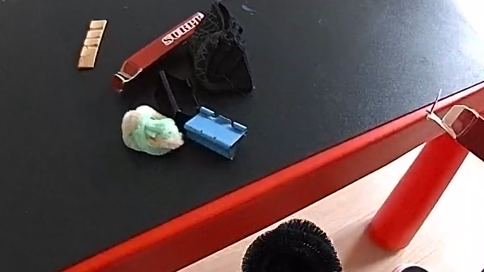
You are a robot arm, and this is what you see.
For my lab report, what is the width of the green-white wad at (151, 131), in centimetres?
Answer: 2.4 cm
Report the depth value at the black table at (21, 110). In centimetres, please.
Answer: 23.5 cm
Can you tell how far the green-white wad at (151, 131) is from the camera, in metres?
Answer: 0.224 m
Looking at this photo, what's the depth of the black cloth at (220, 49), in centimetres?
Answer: 24.9 cm
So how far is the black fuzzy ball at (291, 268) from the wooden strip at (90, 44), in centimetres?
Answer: 25.8 cm
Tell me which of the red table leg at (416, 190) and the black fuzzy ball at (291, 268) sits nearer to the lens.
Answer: The black fuzzy ball
